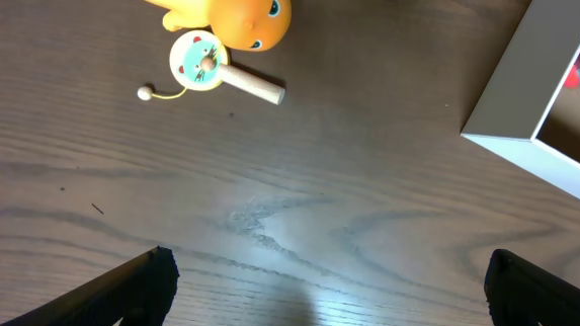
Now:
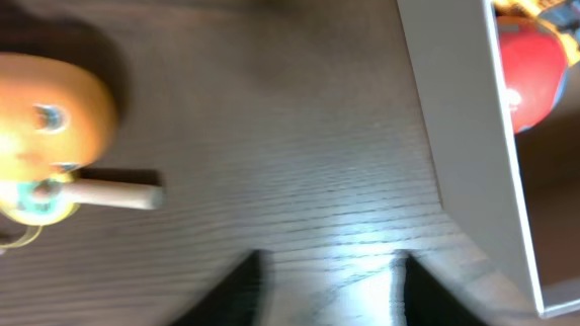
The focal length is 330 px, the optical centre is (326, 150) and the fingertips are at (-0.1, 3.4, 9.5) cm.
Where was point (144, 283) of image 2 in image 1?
[235, 162]
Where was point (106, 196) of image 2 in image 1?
[249, 82]
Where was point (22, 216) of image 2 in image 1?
[179, 77]
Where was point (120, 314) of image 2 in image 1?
[208, 181]
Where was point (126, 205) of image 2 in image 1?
[258, 94]
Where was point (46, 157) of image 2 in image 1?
[258, 30]
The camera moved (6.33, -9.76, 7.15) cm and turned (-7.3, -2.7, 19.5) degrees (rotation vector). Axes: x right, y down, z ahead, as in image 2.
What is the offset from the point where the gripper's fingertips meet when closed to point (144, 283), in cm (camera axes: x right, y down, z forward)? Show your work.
Match in image 1: (235, 162)
Lens distortion: small
Without the rotation = (235, 162) rotated by (7.3, 2.7, -19.5) degrees = (253, 148)
Shift in y = 148 − 283 = -135 px
Pixels from centre = 148 − 150 = -2 px
Depth = (focal length × move down − pixels from centre × move ahead) ÷ shift = (330 × (-9.76) − (-2) × 7.15) ÷ (-135) = (-3220.8 − (-14.3)) ÷ (-135) = -3206.5 ÷ (-135) = 23.8 cm
Right of the camera ≈ -13.3 cm
Down from the camera ≈ 9.7 cm
Offset = (right, down, depth) − fingertips = (-13.3, 9.7, 23.8) − (-0.1, 3.4, 9.5) = (-13.2, 6.3, 14.3) cm
Between the fingers? no
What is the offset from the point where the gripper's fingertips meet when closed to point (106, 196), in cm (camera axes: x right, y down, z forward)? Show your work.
Match in image 1: (249, 82)
Lens distortion: small
Without the rotation = (249, 82) rotated by (7.3, 2.7, -19.5) degrees = (237, 67)
Shift in x = 237 − 106 = 131 px
Pixels from centre = 237 − 326 = -89 px
Depth = (focal length × move right − pixels from centre × move ahead) ÷ shift = (330 × 6.33 − (-89) × 7.15) ÷ 131 = (2088.9 − (-636.35)) ÷ 131 = 2725.25 ÷ 131 = 20.8 cm
Right of the camera ≈ -14.0 cm
Down from the camera ≈ 3.0 cm
Offset = (right, down, depth) − fingertips = (-14.0, 3.0, 20.8) − (-0.1, 3.4, 9.5) = (-13.9, -0.4, 11.3) cm
Between the fingers? no
